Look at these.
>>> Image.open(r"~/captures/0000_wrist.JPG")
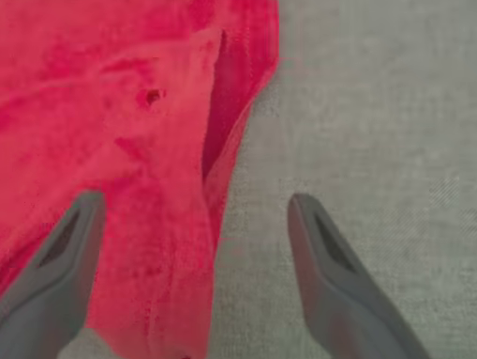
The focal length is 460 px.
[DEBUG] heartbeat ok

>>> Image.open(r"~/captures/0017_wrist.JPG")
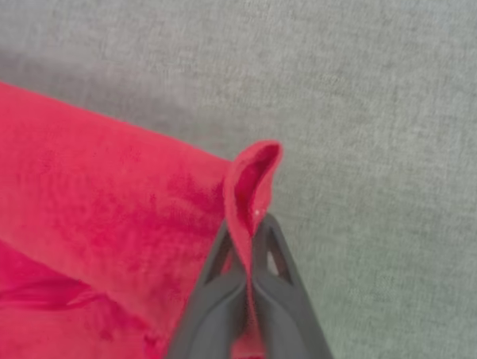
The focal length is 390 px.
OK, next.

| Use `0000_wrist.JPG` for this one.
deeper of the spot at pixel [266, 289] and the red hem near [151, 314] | the spot at pixel [266, 289] |
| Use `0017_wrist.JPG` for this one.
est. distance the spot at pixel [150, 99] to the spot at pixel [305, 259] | 0.092 m |
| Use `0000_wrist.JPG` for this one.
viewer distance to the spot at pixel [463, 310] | 0.154 m |
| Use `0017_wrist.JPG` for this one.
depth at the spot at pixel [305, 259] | 0.156 m |
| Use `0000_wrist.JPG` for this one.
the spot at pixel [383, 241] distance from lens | 0.164 m |
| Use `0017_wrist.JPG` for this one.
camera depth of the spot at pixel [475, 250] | 0.154 m |
